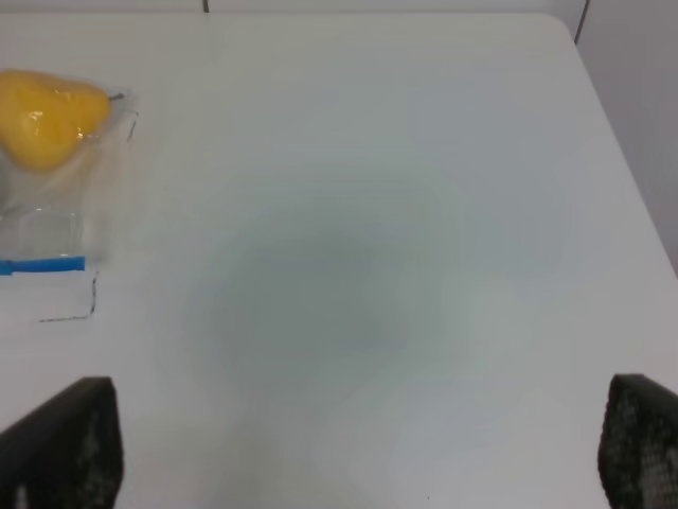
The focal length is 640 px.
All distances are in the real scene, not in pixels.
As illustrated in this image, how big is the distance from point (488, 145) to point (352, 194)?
0.132 m

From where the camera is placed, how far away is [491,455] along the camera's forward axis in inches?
14.72

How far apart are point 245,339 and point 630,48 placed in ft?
1.699

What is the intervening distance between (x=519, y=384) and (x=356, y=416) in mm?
105

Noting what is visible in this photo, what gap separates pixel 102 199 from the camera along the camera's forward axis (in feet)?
1.734

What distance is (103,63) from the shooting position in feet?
2.125

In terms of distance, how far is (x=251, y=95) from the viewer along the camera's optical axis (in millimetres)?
611

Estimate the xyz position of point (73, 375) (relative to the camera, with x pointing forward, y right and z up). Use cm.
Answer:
(41.7, -17.0, -7.6)

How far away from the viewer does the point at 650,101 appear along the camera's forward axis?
676 millimetres

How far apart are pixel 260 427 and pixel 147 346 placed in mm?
102

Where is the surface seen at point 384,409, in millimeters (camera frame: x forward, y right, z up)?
(394, 29, -93)

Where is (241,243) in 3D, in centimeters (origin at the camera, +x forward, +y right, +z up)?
(48.9, -7.3, 1.1)

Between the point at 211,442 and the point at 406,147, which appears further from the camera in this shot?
the point at 406,147

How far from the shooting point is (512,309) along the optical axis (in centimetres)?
44.1

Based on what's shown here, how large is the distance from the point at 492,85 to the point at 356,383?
1.135ft

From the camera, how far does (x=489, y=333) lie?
16.89 inches

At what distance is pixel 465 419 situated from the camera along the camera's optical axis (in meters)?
0.389

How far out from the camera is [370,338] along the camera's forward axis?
0.429 metres

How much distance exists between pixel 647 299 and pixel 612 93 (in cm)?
35.0

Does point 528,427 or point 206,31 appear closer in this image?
point 528,427

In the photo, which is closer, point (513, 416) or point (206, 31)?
point (513, 416)
